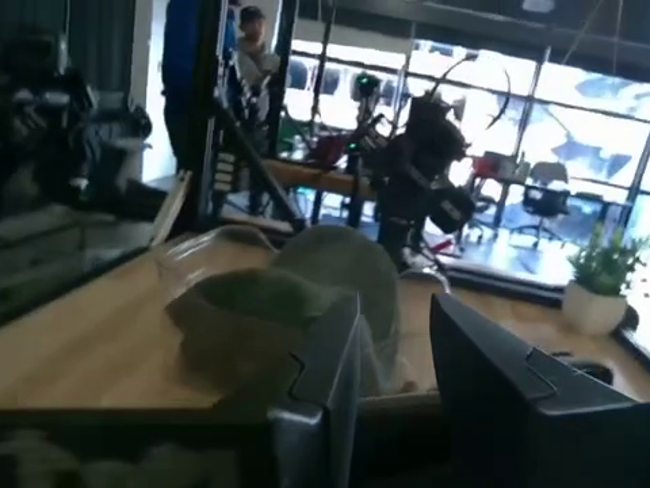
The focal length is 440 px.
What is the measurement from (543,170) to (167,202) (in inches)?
153.91

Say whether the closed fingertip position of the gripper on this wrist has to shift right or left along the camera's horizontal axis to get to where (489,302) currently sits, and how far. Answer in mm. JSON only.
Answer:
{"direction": "right", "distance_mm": 259}

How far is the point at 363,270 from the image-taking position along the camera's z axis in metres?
0.46

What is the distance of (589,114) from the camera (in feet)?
12.13

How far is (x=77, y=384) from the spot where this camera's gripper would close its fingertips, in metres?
0.37

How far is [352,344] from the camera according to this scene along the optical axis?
79 millimetres

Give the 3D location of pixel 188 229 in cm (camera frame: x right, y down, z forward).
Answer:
(-24.2, -2.6, 81.4)

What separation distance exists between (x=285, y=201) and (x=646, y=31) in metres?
4.27

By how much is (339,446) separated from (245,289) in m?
0.31

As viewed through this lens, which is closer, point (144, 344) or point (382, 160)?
point (144, 344)

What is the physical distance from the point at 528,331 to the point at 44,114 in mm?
850

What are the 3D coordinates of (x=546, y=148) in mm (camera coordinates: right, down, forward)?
(2004, -865, 3832)

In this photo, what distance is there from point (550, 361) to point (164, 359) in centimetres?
42.1

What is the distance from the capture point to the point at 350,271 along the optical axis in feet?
1.49

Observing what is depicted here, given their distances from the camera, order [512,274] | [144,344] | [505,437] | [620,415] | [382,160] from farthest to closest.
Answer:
[512,274], [382,160], [144,344], [505,437], [620,415]

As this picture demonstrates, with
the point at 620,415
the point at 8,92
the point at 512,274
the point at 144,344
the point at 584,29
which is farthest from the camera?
the point at 584,29

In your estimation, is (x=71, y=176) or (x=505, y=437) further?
(x=71, y=176)

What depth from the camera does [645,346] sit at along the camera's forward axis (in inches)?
23.95

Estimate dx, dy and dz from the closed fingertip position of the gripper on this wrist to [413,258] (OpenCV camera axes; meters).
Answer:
(0.141, 0.007, 0.677)

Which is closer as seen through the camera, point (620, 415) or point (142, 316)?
point (620, 415)

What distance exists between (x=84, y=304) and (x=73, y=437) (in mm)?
535

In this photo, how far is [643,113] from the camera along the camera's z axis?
3.61 metres

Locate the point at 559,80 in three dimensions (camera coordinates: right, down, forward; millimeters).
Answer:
(2065, -1436, 3702)

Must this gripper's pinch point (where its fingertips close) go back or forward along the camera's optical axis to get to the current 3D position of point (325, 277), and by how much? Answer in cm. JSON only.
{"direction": "forward", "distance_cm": 34.4}

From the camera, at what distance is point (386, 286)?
17.77 inches

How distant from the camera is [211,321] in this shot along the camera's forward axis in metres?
0.38

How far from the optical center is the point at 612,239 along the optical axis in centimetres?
63.2
